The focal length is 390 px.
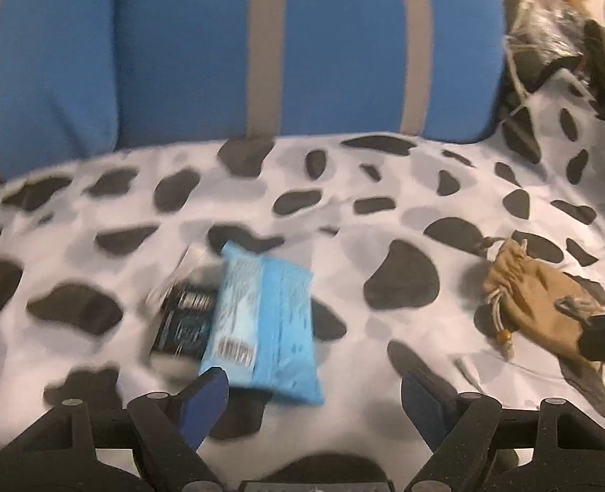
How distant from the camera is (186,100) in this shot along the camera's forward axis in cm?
45.7

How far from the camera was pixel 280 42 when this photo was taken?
44.6 cm

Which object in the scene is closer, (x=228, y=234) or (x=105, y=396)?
(x=105, y=396)

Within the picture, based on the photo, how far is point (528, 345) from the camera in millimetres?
270

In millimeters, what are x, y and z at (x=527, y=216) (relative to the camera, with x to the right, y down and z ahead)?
(282, -44, 430)

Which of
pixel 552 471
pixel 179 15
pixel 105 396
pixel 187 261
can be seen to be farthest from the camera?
pixel 179 15

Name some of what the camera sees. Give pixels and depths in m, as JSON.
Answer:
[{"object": "pouch", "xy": [537, 304], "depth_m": 0.285}, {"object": "black packet", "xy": [183, 325], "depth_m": 0.245}, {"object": "light blue packet", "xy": [262, 325], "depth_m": 0.250}]

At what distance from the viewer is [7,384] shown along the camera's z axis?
0.200 meters

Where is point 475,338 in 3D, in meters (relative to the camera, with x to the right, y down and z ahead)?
(0.140, 0.072, 0.285)

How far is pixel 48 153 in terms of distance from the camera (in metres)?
0.412

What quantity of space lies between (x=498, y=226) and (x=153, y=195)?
377 mm

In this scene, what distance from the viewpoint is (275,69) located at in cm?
46.0

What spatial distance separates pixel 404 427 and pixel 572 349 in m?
0.163

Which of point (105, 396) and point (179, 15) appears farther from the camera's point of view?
point (179, 15)

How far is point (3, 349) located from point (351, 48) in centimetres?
51.0

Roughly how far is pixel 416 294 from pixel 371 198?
0.492 feet

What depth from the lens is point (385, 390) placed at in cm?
24.2

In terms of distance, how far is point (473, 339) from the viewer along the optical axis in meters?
0.283
